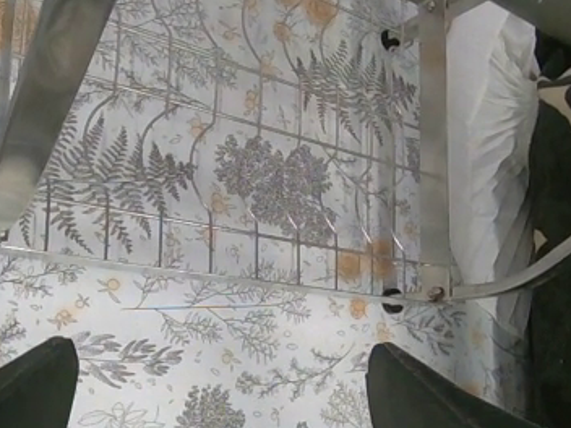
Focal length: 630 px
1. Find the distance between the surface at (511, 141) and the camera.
72.1 centimetres.
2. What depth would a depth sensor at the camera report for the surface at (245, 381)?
48.2 centimetres.
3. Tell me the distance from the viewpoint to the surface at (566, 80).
70.9 centimetres.
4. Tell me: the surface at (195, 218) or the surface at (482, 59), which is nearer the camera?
The surface at (195, 218).
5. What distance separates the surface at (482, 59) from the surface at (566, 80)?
8.9 centimetres.
